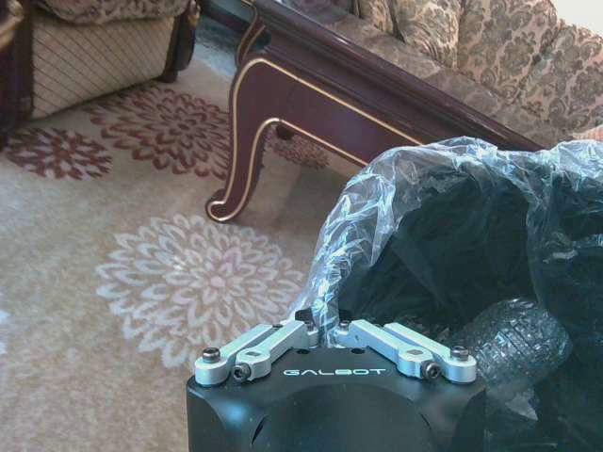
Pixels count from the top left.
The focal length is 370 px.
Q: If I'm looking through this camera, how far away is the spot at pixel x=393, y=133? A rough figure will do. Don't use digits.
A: seventy-four centimetres
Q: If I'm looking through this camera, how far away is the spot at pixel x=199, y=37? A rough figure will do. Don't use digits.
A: two hundred ten centimetres
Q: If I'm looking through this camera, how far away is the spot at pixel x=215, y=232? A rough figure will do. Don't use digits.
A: ninety-one centimetres
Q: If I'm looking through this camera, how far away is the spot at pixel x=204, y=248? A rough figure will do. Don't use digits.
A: eighty-five centimetres
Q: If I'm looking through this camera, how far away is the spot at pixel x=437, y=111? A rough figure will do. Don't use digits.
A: sixty-nine centimetres
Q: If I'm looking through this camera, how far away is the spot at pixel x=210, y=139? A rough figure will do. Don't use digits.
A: one hundred twenty-six centimetres
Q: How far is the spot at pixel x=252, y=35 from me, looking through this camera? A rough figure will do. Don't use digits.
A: one hundred eighty-seven centimetres
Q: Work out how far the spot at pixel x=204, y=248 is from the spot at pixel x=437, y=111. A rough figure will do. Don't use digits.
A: fifty-seven centimetres
